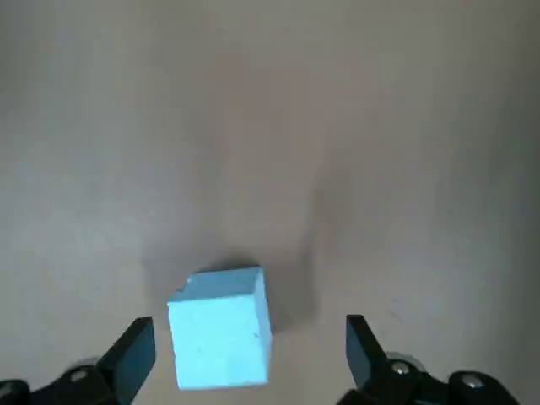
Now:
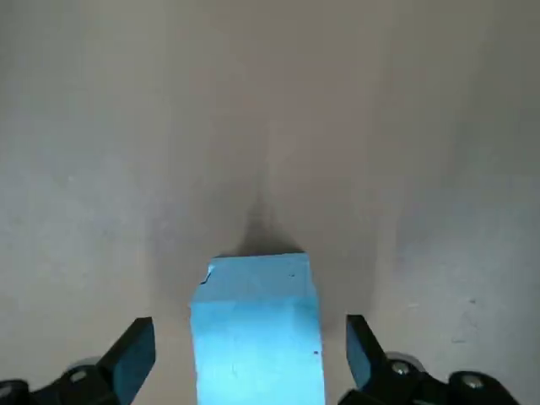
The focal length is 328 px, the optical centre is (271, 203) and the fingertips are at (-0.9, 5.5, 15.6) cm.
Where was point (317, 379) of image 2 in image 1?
[258, 355]
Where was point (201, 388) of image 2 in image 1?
[177, 366]
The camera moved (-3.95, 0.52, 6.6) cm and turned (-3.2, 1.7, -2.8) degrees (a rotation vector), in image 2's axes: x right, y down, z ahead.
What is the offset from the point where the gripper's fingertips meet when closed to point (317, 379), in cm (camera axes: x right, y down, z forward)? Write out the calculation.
In image 1: (258, 355)
Lens distortion: small
Corrected for the turn = (258, 355) rotated by (3.2, -1.7, 2.8) degrees = (242, 333)
Disparity in x = 242 − 317 = -75 px
Pixels from centre = 242 − 271 = -29 px
Depth = (focal length × move right − pixels from centre × move ahead) ÷ disparity = (328 × (-3.95) − (-29) × 6.6) ÷ (-75) = (-1295.6 − (-191.4)) ÷ (-75) = -1104.2 ÷ (-75) = 14.7 cm
Right of the camera = (x − centre x) × depth ÷ focal length = (317 − 271) × 14.7 ÷ 328 = 2.1 cm
Down from the camera = (y − centre y) × depth ÷ focal length = (379 − 203) × 14.7 ÷ 328 = 7.9 cm
Offset = (right, down, depth) − fingertips = (2.1, 7.9, 14.7) − (-0.9, 5.5, 15.6) = (3.0, 2.4, -0.9) cm
Between the fingers? no
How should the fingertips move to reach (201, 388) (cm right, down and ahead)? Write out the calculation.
In image 1: (177, 366)
Lens distortion: small
Corrected for the turn = (177, 366) rotated by (3.2, -1.7, 2.8) degrees = (162, 340)
Disparity in y = 340 − 388 = -48 px
Pixels from centre = 340 − 203 = 137 px
Depth = (focal length × move down − pixels from centre × move ahead) ÷ disparity = (328 × 0.52 − 137 × 6.6) ÷ (-48) = (170.56 − 904.2) ÷ (-48) = -733.64 ÷ (-48) = 15.3 cm
Right of the camera = (x − centre x) × depth ÷ focal length = (201 − 271) × 15.3 ÷ 328 = -3.3 cm
Down from the camera = (y − centre y) × depth ÷ focal length = (388 − 203) × 15.3 ÷ 328 = 8.6 cm
Offset = (right, down, depth) − fingertips = (-3.3, 8.6, 15.3) − (-0.9, 5.5, 15.6) = (-2.4, 3.1, -0.3) cm
Between the fingers? no
